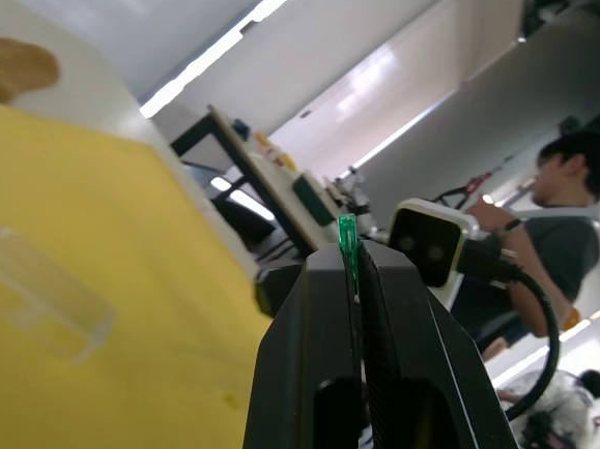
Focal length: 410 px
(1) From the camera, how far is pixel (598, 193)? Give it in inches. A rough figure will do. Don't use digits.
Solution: forty-three inches
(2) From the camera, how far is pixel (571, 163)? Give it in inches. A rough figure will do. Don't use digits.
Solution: forty-four inches
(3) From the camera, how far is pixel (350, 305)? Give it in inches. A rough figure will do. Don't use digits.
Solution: three inches
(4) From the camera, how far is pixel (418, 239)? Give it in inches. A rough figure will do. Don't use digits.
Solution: ten inches
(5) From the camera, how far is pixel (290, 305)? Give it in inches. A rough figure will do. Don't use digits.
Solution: three inches
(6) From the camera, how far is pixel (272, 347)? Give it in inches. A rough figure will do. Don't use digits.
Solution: three inches
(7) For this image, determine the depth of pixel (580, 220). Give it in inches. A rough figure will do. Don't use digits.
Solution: thirty-nine inches
